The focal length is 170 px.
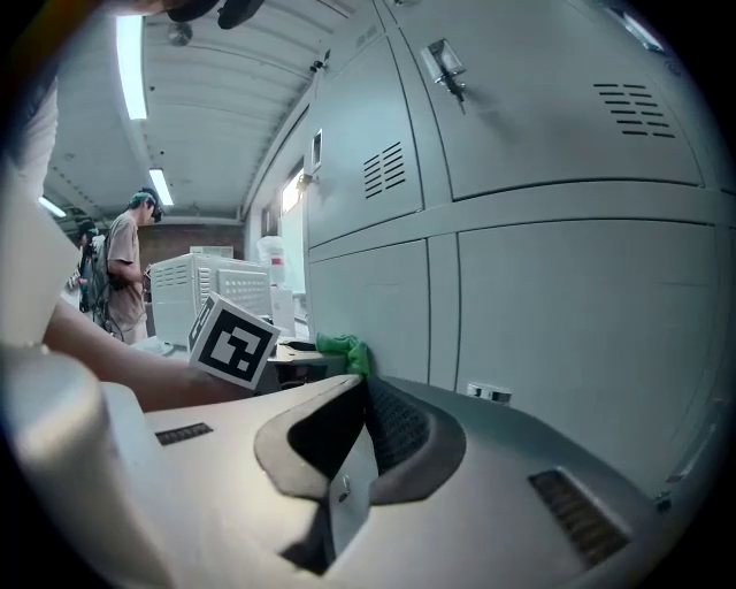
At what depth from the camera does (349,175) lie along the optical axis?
0.818 feet

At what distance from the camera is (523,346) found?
4.48 inches

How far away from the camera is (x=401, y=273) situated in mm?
198

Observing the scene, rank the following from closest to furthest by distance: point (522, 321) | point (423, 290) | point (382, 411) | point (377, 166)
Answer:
point (382, 411), point (522, 321), point (423, 290), point (377, 166)

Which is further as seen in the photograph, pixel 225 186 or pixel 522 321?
pixel 225 186

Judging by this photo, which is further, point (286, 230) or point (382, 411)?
point (286, 230)

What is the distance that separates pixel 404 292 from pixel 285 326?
1.617 meters

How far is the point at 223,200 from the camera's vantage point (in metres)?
3.001

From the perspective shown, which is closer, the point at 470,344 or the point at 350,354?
the point at 470,344

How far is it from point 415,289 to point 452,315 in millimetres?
49

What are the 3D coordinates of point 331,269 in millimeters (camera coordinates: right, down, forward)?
(-64, -39, 302)

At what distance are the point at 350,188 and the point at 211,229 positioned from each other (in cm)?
485.0

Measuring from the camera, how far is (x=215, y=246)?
3251mm

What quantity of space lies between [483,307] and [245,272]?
72.5 centimetres

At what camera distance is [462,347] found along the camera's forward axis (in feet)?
0.505

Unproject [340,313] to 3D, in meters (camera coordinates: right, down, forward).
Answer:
(-0.047, 0.037, 0.293)

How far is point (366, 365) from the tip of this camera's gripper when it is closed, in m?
0.153

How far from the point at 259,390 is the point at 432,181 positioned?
284 millimetres

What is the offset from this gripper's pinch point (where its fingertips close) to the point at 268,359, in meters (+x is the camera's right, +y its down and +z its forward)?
(-0.096, 0.017, 0.052)

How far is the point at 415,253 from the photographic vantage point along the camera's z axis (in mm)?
183

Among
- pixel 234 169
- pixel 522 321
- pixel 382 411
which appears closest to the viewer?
pixel 382 411

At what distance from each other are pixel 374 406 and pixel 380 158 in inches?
10.82

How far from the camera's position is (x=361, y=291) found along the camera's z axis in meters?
0.250

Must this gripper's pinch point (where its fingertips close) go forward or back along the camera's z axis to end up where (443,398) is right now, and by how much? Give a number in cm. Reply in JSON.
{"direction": "back", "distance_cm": 3.3}

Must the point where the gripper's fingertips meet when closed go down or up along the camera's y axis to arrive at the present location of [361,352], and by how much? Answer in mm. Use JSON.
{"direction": "down", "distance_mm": 36}

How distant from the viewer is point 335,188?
0.277 m

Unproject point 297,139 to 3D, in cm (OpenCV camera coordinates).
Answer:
(-84.9, -182.4, 159.6)
